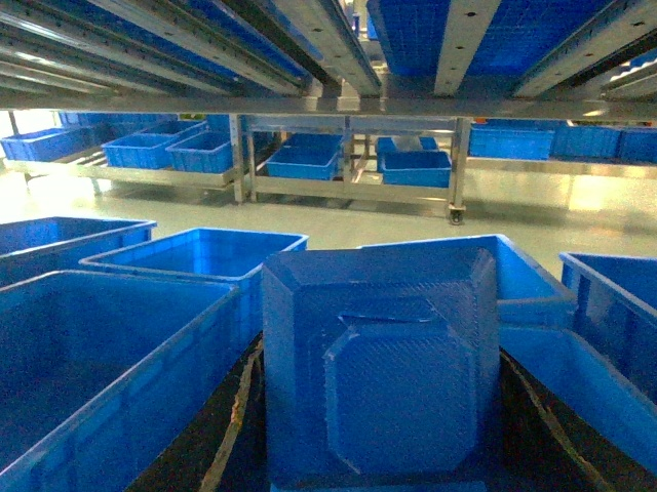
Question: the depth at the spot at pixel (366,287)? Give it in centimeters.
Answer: About 6.9 centimeters

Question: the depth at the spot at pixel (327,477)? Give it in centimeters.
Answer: About 7.2 centimeters

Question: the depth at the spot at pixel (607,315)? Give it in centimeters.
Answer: About 72.0 centimeters

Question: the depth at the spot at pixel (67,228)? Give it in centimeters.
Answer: About 120.6 centimeters

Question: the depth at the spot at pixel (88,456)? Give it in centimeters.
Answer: About 32.9 centimeters

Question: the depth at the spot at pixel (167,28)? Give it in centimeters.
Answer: About 45.6 centimeters

